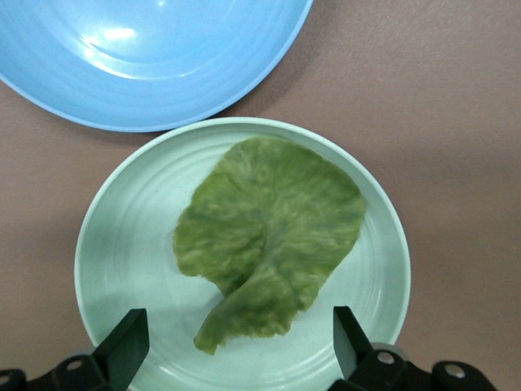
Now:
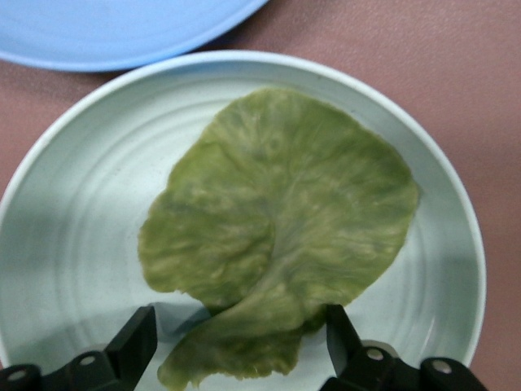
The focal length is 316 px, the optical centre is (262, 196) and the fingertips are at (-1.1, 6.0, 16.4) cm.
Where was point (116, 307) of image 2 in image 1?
[155, 288]
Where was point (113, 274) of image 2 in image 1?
[152, 264]
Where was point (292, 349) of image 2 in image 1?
[286, 316]
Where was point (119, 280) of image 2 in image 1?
[156, 268]
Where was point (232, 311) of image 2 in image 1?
[240, 289]
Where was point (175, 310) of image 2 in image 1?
[197, 289]
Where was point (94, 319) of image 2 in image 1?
[139, 295]
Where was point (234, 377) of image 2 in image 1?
[248, 338]
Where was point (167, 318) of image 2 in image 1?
[192, 295]
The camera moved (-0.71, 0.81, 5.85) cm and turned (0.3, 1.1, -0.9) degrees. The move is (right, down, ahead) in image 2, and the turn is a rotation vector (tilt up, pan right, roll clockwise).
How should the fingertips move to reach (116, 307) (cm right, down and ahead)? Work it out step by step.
Same point in image 1: (155, 288)
Lens distortion: small
With the camera's turn undone = (155, 288) rotated by (-0.3, -1.1, 0.9) degrees = (147, 289)
Parallax in x = 147 - 116 = 31 px
Pixels from centre = 147 - 262 = -115 px
Depth = (focal length × move right - pixels from centre × move ahead) / parallax = (316 × (-0.71) - (-115) × 5.85) / 31 = (-224.36 - (-672.75)) / 31 = 448.39 / 31 = 14.5 cm
Right of the camera = (x - centre x) × depth / focal length = (116 - 262) × 14.5 / 316 = -6.7 cm
Down from the camera = (y - centre y) × depth / focal length = (307 - 196) × 14.5 / 316 = 5.1 cm
From the fingertips = (right, down, depth) - fingertips = (-6.7, 5.1, 14.5) - (-1.1, 6.0, 16.4) = (-5.6, -0.9, -1.9) cm
Between the fingers? no
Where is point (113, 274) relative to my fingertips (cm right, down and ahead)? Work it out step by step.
Same point in image 1: (152, 264)
Lens distortion: small
With the camera's turn undone = (152, 264) rotated by (-0.3, -1.1, 0.9) degrees = (144, 264)
Parallax in x = 144 - 113 = 31 px
Pixels from centre = 144 - 262 = -118 px
Depth = (focal length × move right - pixels from centre × move ahead) / parallax = (316 × (-0.71) - (-118) × 5.85) / 31 = (-224.36 - (-690.3)) / 31 = 465.94 / 31 = 15.0 cm
Right of the camera = (x - centre x) × depth / focal length = (113 - 262) × 15.0 / 316 = -7.1 cm
Down from the camera = (y - centre y) × depth / focal length = (274 - 196) × 15.0 / 316 = 3.7 cm
From the fingertips = (right, down, depth) - fingertips = (-7.1, 3.7, 15.0) - (-1.1, 6.0, 16.4) = (-6.0, -2.3, -1.4) cm
Between the fingers? no
